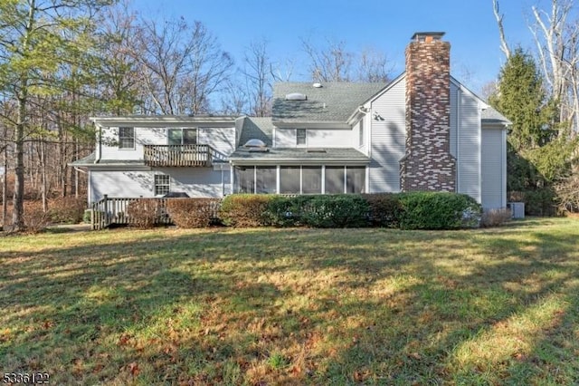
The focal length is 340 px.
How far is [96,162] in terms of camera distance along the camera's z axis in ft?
59.8

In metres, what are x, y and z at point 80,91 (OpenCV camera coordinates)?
(-7.71, -3.73, 12.46)

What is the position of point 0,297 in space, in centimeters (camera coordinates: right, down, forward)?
(-415, 150, 484)

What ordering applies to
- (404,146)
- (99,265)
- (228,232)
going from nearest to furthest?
(99,265) → (228,232) → (404,146)

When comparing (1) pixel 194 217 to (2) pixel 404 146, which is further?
(2) pixel 404 146

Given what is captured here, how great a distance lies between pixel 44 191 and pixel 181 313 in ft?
76.2

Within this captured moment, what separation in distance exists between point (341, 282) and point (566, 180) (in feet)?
60.7

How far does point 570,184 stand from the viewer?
17125 millimetres

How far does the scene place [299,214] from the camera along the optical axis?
11.7 m

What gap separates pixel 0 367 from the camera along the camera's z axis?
3.17m

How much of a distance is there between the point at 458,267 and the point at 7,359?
621 cm

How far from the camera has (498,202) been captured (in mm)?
16547

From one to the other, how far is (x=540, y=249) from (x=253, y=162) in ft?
39.0

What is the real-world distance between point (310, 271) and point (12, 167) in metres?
21.3

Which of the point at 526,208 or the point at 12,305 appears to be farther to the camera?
the point at 526,208

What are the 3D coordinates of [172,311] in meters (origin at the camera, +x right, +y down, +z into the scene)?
(-1.48, 1.49, 4.26)

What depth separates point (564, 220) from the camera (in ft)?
47.8

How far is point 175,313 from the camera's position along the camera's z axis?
422cm

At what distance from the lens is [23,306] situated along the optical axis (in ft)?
14.8

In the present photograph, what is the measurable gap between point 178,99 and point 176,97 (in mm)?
201

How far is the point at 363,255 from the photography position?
6742 millimetres

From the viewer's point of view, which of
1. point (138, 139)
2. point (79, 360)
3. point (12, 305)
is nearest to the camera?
point (79, 360)

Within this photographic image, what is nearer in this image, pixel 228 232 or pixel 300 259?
pixel 300 259
